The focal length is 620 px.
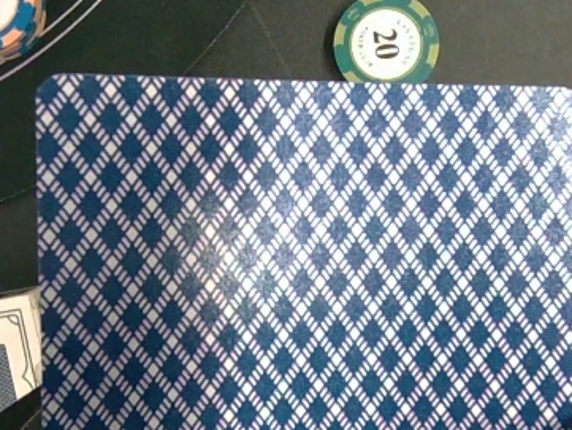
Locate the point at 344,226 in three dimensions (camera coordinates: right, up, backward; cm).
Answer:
(0.7, -0.1, -7.0)

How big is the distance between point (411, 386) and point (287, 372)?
0.048 feet

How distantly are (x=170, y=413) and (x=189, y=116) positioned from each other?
3.3 cm

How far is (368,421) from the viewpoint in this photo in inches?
2.86

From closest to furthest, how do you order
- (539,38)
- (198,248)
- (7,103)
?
(198,248) < (539,38) < (7,103)

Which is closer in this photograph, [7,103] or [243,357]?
[243,357]

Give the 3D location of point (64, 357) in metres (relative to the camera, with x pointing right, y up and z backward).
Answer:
(-0.024, -0.015, -0.069)

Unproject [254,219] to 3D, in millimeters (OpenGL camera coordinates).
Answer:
(-3, 0, -68)

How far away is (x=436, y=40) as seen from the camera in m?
0.229

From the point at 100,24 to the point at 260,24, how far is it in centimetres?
6.5

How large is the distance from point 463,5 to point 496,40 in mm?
19

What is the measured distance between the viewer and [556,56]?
0.767 feet

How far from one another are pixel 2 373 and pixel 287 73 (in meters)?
0.163

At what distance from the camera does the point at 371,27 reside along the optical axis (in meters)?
0.231

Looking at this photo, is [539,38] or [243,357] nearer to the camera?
[243,357]

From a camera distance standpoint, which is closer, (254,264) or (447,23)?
(254,264)

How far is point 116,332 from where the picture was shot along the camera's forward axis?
6.9 cm

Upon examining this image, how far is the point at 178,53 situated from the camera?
247 millimetres

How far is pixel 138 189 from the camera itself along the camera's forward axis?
6.7 centimetres

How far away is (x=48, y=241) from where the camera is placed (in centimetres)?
6.7

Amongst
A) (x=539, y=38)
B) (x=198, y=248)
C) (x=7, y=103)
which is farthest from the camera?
(x=7, y=103)

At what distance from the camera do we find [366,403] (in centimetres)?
7.2
